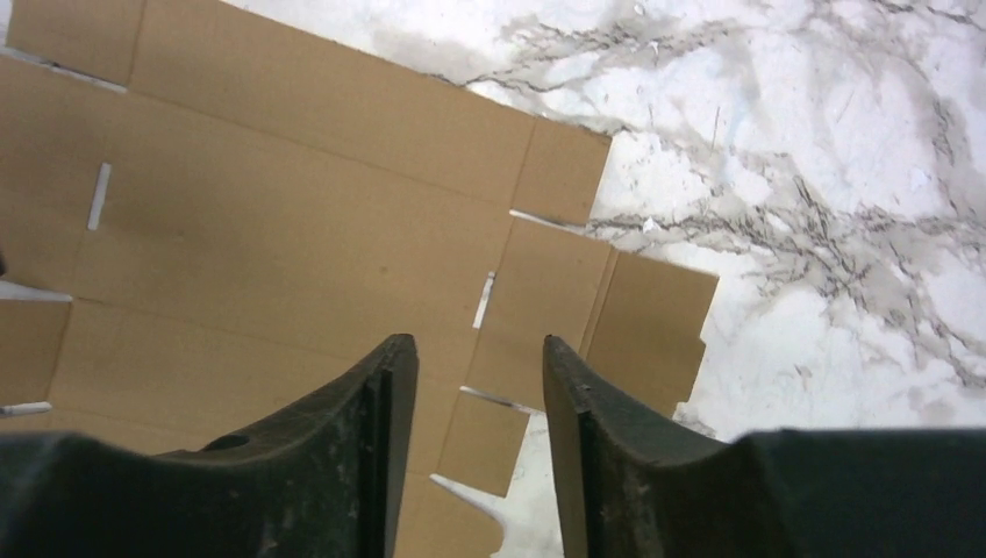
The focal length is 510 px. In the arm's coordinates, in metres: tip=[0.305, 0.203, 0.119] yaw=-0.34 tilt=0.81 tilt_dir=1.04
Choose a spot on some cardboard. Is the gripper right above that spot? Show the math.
Cardboard: pixel (306, 231)
Going straight down, the gripper lands at: (446, 303)
Error right in the image ~ -0.065 m
Error up in the image ~ 0.036 m
Image right, in the arm's axes = (cos(yaw), sin(yaw)) = (cos(-0.34), sin(-0.34)) = (0.943, -0.333)
Image up, in the arm's axes = (-sin(yaw), cos(yaw)) = (0.333, 0.943)
Move = error right * image right + error up * image up = -0.065 * (0.943, -0.333) + 0.036 * (0.333, 0.943) = (-0.049, 0.056) m
New position = tip + move = (0.305, 0.203) + (-0.049, 0.056) = (0.256, 0.259) m
Length of the move = sqrt((-0.049)**2 + 0.056**2) = 0.074 m
Lined up (within 0.02 m)? 0.074 >= 0.02, so no
